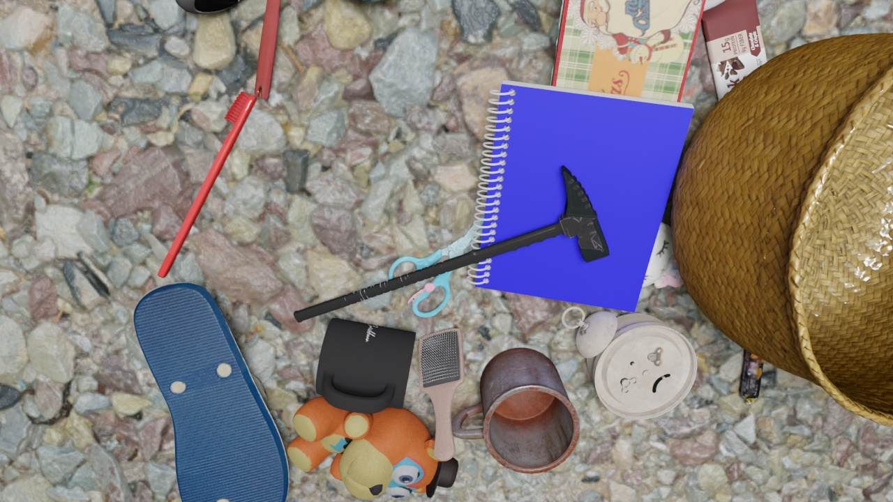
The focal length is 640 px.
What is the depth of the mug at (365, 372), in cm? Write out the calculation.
Edge pixels: (318, 360), (408, 376)
Real span parallel to the image plane ~ 9.0 cm
Span in pixels = sqrt((408 - 318)**2 + (376 - 360)**2) = 91 px
Distance = focal length * real span / span in pixels = 640 * 9.0 / 91 = 63.3 cm
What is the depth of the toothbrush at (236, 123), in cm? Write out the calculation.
Edge pixels: (248, 93), (158, 274)
Real span parallel to the image plane ~ 20.4 cm
Span in pixels = sqrt((248 - 158)**2 + (274 - 93)**2) = 202 px
Distance = focal length * real span / span in pixels = 640 * 20.4 / 202 = 64.6 cm
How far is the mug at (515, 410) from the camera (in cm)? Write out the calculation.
Edge pixels: (480, 379), (577, 441)
Real span parallel to the image plane ~ 11.6 cm
Span in pixels = sqrt((577 - 480)**2 + (441 - 379)**2) = 115 px
Distance = focal length * real span / span in pixels = 640 * 11.6 / 115 = 64.6 cm
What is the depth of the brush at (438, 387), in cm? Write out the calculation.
Edge pixels: (440, 330), (443, 461)
Real span parallel to the image plane ~ 13.0 cm
Span in pixels = sqrt((443 - 440)**2 + (461 - 330)**2) = 131 px
Distance = focal length * real span / span in pixels = 640 * 13.0 / 131 = 63.5 cm
